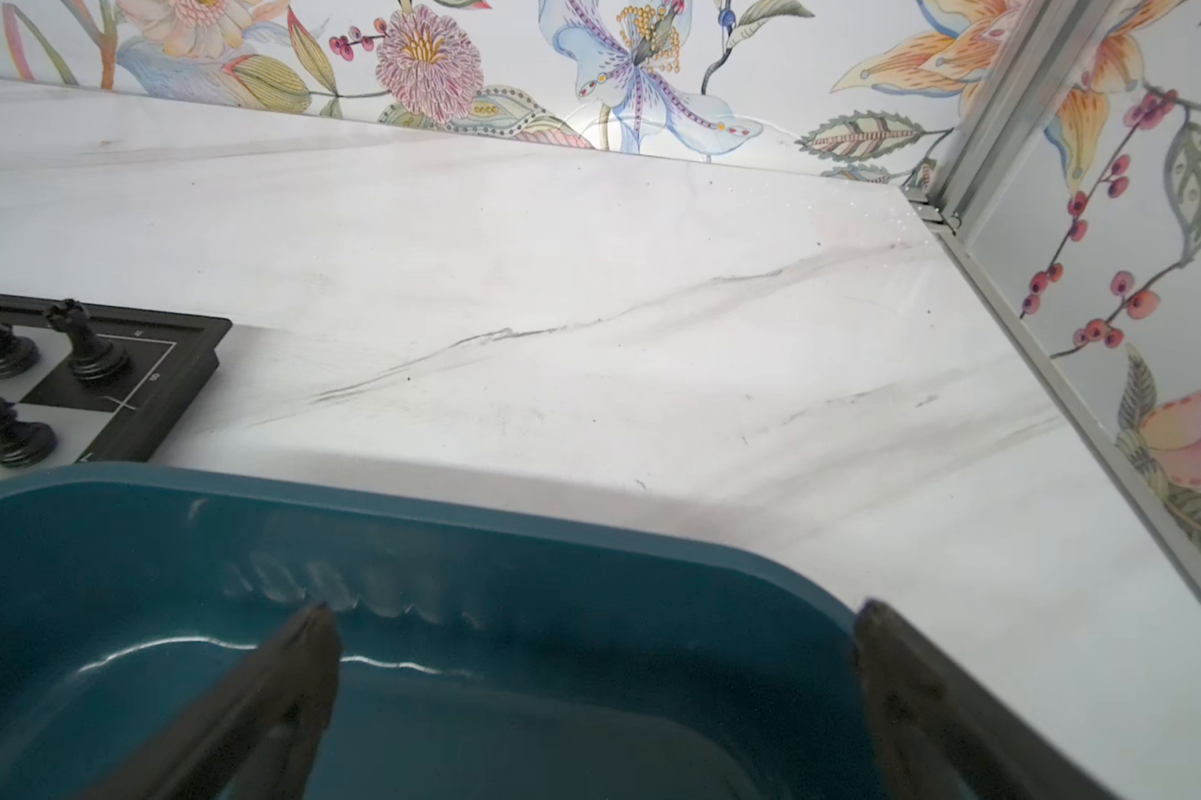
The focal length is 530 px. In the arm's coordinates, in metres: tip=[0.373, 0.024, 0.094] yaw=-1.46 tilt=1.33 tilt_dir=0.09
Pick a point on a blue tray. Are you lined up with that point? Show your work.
Blue tray: pixel (103, 577)
Where the gripper would land if lowered straight down: (558, 759)
Offset right in the image ~ -0.127 m
Offset up in the image ~ 0.031 m
Image right, in the arm's axes = (cos(yaw), sin(yaw)) = (cos(-1.46), sin(-1.46)) = (0.111, -0.994)
Image up, in the arm's axes = (-sin(yaw), cos(yaw)) = (0.994, 0.111)
Move = offset right * image right + offset up * image up = -0.127 * (0.111, -0.994) + 0.031 * (0.994, 0.111) = (0.017, 0.130) m
Goal = tip + move = (0.373, 0.024) + (0.017, 0.130) = (0.390, 0.154) m
Length of the move = sqrt(0.017**2 + 0.130**2) = 0.131 m
Lined up (within 0.02 m)? 0.131 >= 0.02, so no
